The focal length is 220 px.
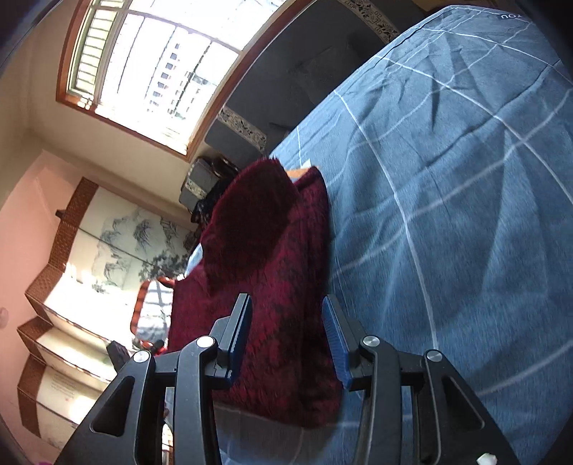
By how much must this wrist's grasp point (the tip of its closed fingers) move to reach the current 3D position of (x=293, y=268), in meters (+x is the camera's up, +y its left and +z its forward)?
(0.015, -0.005, 0.051)

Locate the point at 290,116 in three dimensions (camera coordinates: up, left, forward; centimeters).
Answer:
(72.1, -2.9, 111.3)

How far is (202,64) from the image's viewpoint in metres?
1.152

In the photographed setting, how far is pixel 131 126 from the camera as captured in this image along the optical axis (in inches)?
54.43

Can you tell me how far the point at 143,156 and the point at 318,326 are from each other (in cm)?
218.2

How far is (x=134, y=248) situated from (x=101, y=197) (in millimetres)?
705

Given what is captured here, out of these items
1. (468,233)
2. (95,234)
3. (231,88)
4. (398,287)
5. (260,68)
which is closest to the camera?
(468,233)

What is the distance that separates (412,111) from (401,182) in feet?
0.333

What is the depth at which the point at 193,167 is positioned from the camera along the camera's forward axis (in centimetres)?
160.4

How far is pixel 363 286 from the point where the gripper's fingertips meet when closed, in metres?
0.067

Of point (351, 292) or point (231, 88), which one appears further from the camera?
point (231, 88)

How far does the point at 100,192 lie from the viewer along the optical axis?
66.61 inches

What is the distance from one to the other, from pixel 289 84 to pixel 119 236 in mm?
2066

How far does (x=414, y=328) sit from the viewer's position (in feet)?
0.366

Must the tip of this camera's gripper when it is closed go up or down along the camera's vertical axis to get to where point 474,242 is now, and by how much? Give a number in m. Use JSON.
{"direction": "up", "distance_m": 0.036}

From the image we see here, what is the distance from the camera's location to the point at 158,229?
2.047 metres

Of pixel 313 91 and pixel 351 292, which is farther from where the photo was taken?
pixel 313 91

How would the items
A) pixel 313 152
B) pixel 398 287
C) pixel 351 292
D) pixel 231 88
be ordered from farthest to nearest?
pixel 231 88 → pixel 313 152 → pixel 351 292 → pixel 398 287

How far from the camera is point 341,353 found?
0.248 ft

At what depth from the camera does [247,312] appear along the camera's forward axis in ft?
0.349

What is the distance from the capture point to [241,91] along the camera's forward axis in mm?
1058

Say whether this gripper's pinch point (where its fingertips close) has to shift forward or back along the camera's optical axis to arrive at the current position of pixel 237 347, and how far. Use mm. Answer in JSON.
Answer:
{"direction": "back", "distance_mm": 47}

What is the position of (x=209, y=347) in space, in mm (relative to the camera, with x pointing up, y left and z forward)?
(-40, 29, 74)

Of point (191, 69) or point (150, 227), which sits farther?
point (150, 227)

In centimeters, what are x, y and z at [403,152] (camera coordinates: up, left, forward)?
(8.6, -11.3, 17.6)

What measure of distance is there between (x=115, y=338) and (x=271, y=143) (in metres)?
2.120

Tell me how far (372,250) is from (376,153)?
0.112 meters
